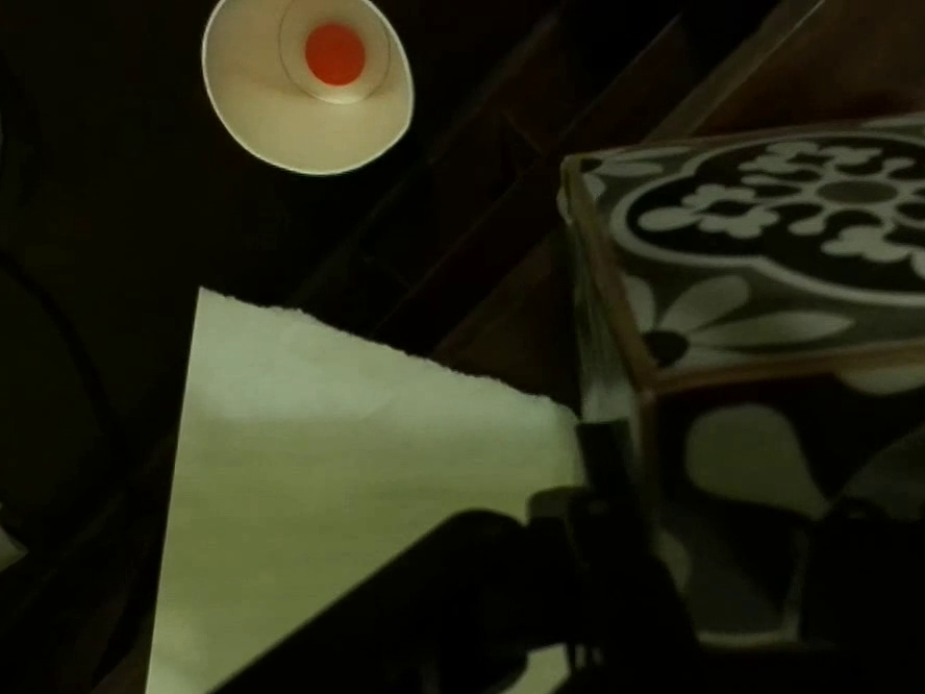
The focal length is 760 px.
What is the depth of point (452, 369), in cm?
24.7
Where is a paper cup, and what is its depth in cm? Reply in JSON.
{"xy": [311, 107], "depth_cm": 41.1}
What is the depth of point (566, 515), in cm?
12.7
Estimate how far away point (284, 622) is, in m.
0.276
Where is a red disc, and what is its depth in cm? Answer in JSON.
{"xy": [334, 48], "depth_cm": 41.2}
